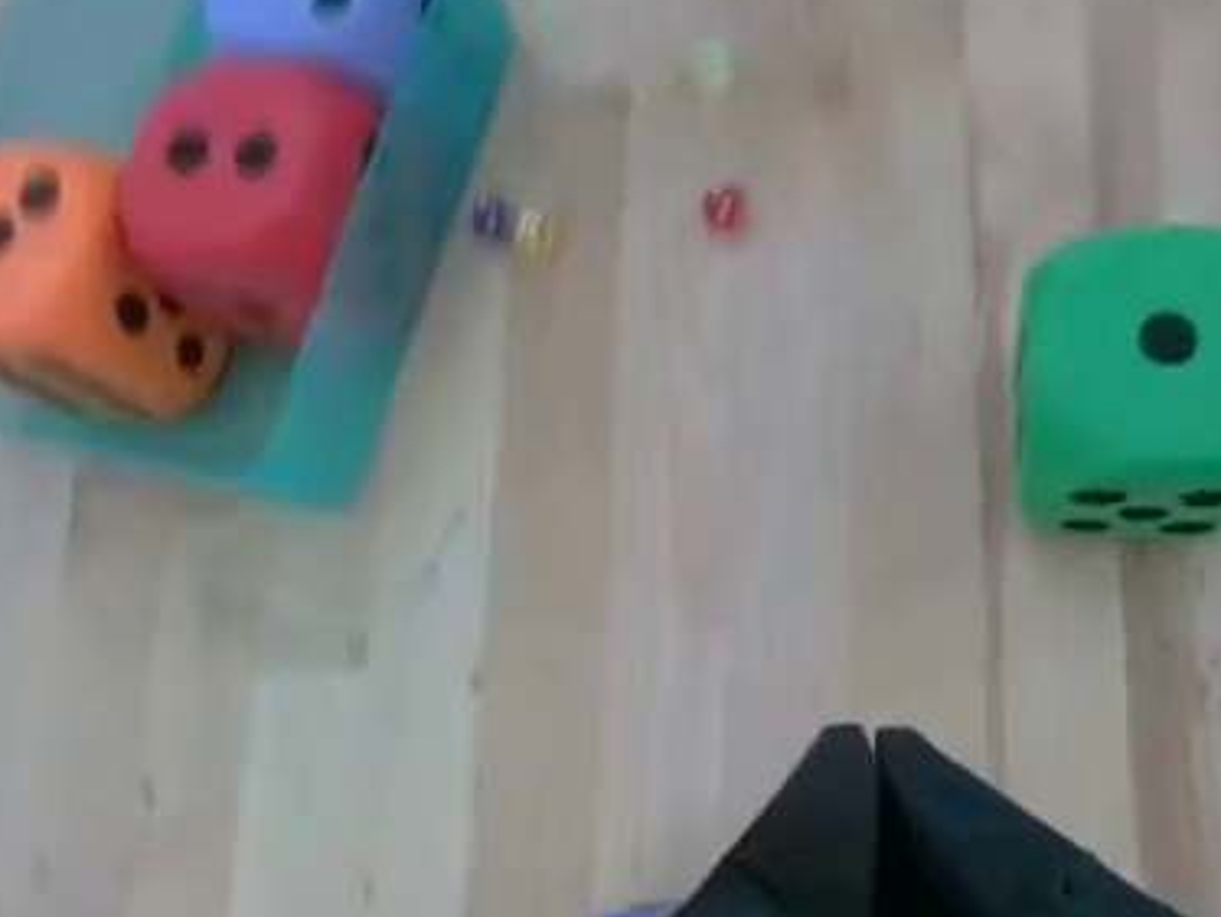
| estimated width of the red die near (256, 138) | 8 cm. |
| the red die near (256, 138) depth estimate | 36 cm. |
| d(the teal tray near (96, 40), the green die near (1163, 370)) | 46 cm. |
